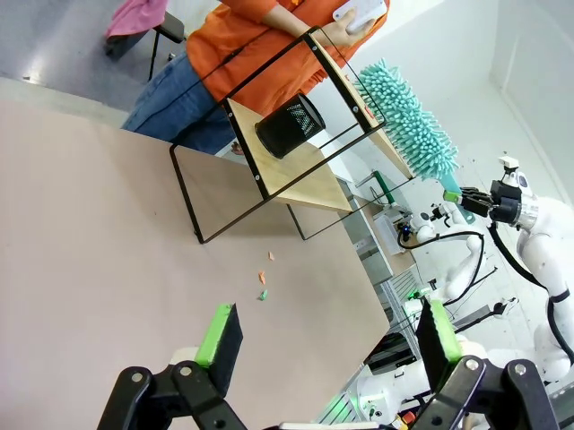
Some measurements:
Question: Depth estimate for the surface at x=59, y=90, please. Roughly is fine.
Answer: 1.4m.

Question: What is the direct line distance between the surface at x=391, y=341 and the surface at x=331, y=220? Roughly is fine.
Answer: 1.4m.

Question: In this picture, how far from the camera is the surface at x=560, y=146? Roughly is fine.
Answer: 2.3m.

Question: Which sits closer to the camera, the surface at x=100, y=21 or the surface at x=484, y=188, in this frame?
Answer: The surface at x=100, y=21.

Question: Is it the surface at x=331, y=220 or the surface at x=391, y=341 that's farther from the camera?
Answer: The surface at x=391, y=341.

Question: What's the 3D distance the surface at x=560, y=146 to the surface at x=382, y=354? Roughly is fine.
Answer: 2.6m.

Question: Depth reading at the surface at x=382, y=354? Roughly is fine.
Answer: 2.1m.

